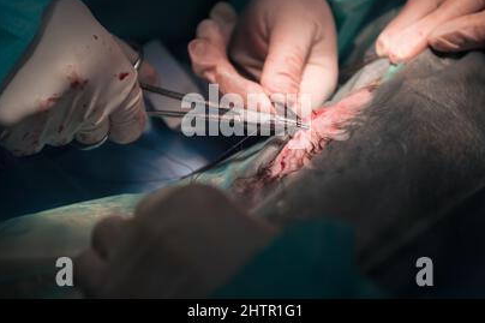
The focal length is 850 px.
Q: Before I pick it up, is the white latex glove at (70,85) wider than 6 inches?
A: no
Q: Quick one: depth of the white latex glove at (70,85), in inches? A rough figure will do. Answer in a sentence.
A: The white latex glove at (70,85) sits about 20 inches away.
